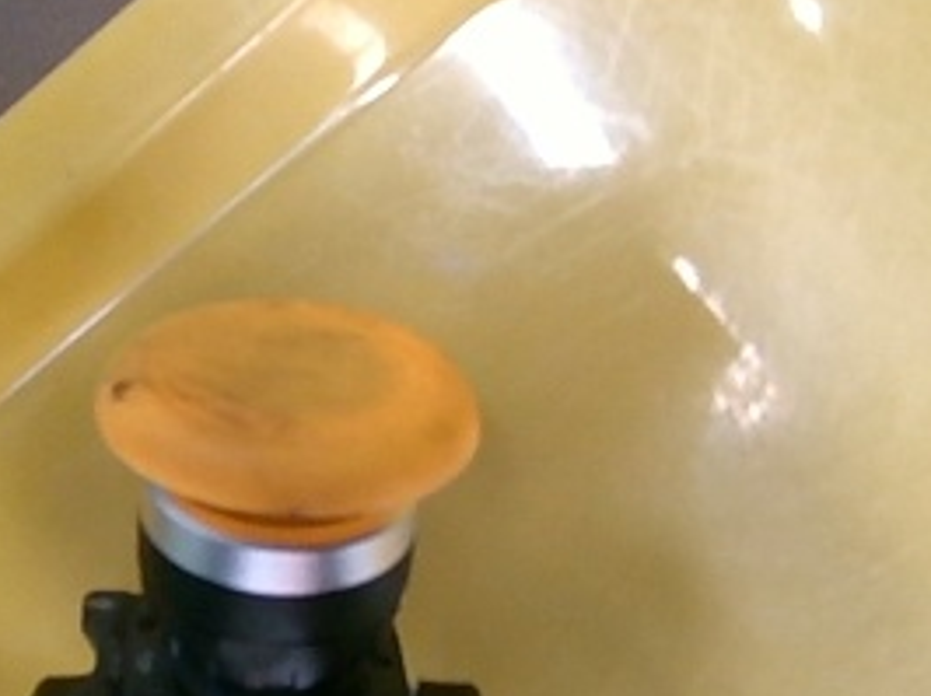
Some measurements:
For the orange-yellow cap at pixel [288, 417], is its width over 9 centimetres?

No

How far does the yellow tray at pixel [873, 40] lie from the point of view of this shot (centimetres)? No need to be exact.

Approximately 18 centimetres

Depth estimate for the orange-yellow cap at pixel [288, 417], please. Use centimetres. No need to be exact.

Approximately 14 centimetres

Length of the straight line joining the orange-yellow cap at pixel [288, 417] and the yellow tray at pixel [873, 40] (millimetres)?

Approximately 101 millimetres

